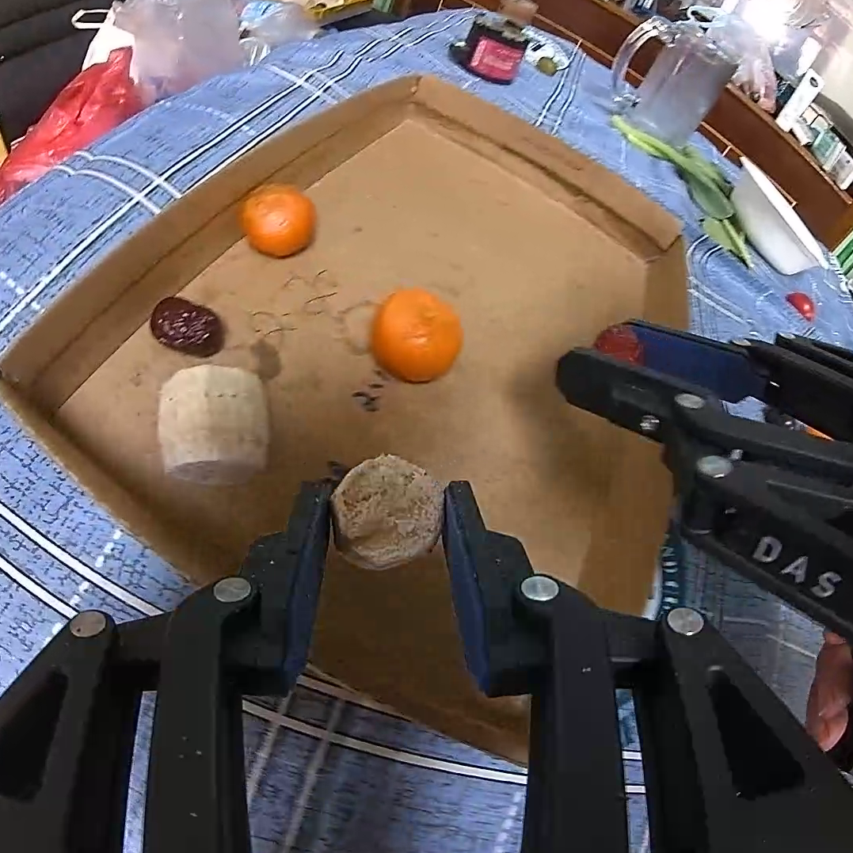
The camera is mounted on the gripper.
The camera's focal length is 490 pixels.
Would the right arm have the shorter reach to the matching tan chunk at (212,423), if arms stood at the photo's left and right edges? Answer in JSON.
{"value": "no"}
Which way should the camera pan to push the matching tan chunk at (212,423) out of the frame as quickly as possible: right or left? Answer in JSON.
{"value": "right"}
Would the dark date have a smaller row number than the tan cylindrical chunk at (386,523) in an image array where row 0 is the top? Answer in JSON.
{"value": "yes"}
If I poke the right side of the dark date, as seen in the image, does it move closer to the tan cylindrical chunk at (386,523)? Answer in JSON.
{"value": "no"}
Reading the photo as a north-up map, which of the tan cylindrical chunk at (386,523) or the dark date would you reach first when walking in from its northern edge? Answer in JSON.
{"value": "the dark date"}
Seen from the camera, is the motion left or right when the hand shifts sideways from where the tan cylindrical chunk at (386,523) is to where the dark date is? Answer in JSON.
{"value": "left"}
